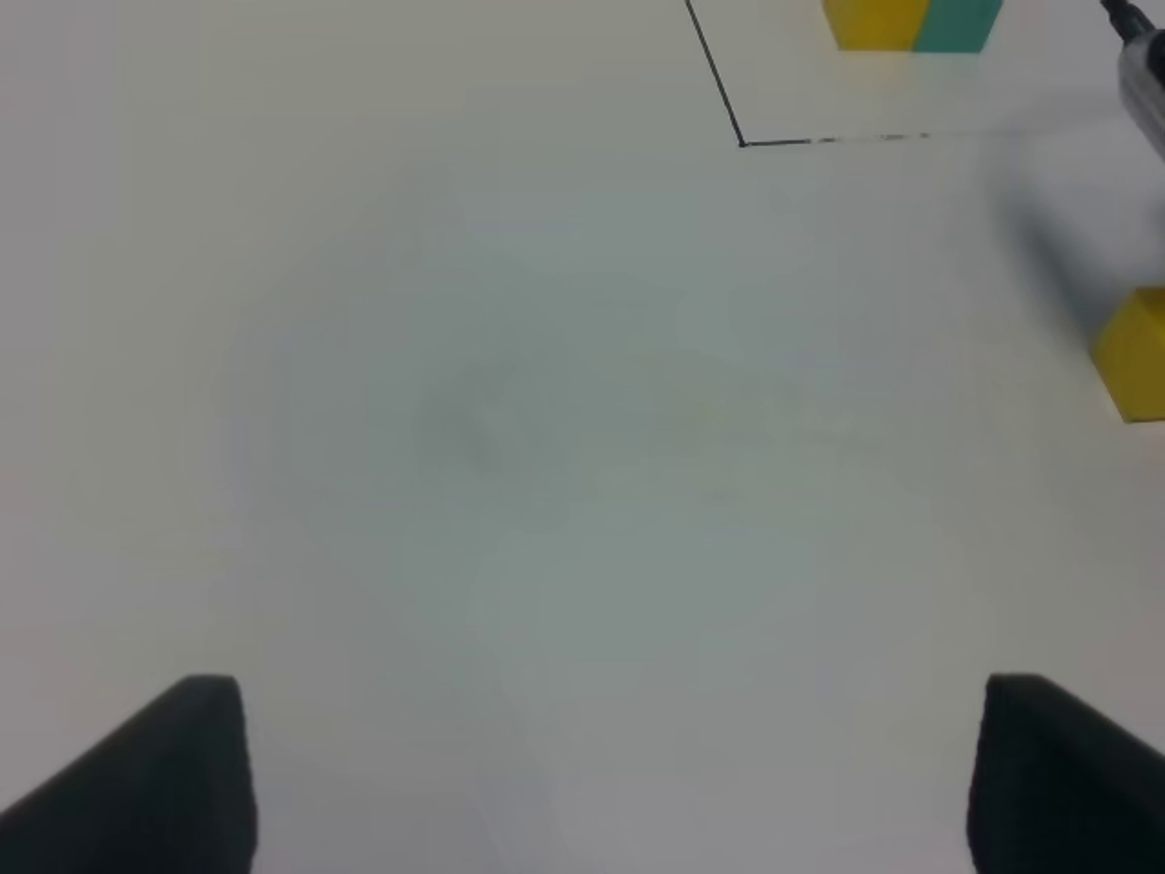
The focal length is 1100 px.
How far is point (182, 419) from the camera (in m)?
0.398
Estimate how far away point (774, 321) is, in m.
0.453
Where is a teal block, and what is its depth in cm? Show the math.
Position in the image: (940, 35)
Opposite edges: (923, 26), (991, 26)
Span in the image = 991 - 923 = 68 px
Actual span ≈ 3.4 cm
Depth = focal length * actual span / span in the image = 1100 * 3.4 / 68 = 55.0 cm
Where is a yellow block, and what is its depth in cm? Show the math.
Position in the image: (1131, 346)
Opposite edges: (1129, 297), (1129, 419)
Span in the image = 419 - 297 = 122 px
Actual span ≈ 4.8 cm
Depth = focal length * actual span / span in the image = 1100 * 4.8 / 122 = 43.3 cm
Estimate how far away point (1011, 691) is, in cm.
11.5
